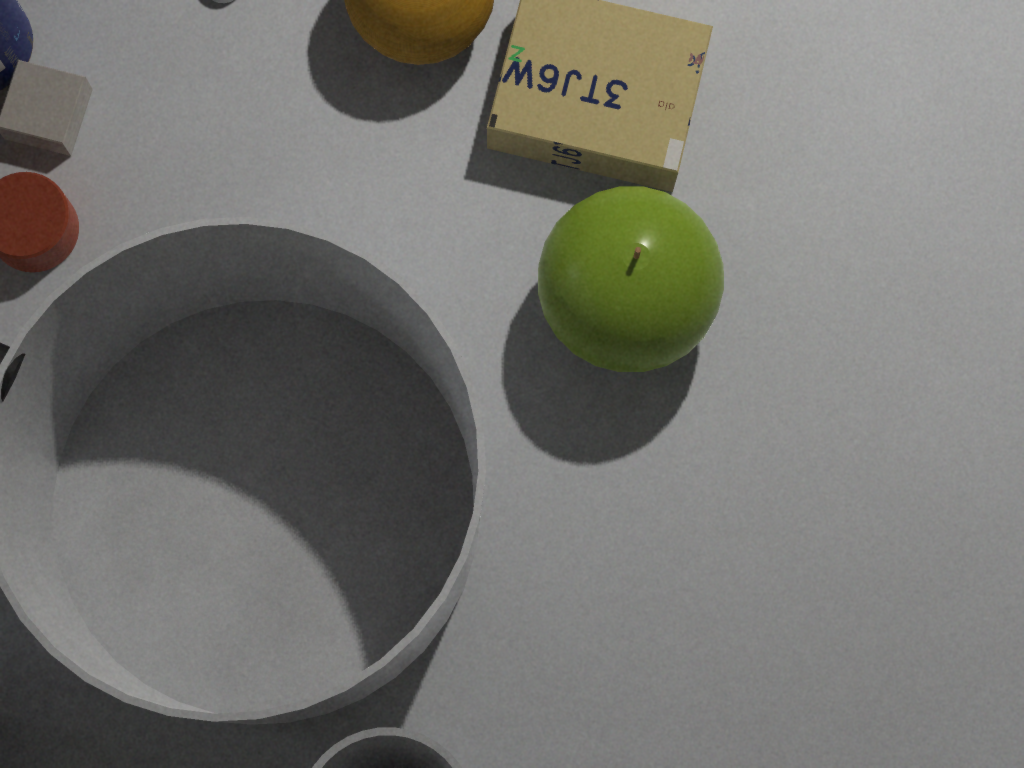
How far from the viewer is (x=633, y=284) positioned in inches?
32.30

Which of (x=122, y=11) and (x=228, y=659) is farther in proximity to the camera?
(x=122, y=11)

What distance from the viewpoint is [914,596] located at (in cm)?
86.8

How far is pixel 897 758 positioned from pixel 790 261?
22.9 centimetres

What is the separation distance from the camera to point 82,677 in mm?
745

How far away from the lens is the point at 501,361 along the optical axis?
0.889 meters

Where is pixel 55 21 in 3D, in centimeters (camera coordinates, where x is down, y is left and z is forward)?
(-17.1, 21.6, 92.2)

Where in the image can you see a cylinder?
(35,222)

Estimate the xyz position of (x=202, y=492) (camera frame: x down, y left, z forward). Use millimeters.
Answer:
(49, 138, 872)

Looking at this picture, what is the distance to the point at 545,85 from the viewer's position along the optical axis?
0.885 m

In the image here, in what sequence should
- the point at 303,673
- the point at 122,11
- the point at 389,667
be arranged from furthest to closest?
the point at 122,11
the point at 303,673
the point at 389,667

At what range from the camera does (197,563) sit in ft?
2.839

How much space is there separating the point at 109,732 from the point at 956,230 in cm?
44.6

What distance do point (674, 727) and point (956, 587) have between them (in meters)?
0.141

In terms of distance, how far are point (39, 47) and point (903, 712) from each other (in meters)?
0.502

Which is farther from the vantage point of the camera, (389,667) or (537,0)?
(537,0)

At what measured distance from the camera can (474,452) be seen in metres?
0.813

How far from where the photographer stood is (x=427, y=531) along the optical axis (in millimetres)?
869

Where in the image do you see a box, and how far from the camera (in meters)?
[599,89], 0.885 meters
